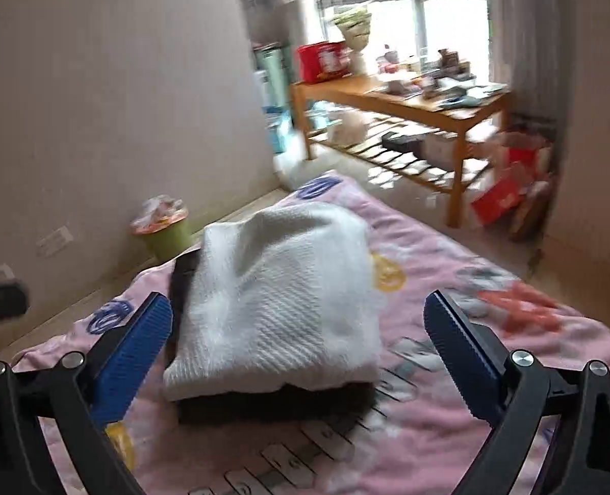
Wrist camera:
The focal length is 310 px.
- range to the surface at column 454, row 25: 4.2 ft
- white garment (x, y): column 282, row 298
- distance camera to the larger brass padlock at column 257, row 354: larger brass padlock not found
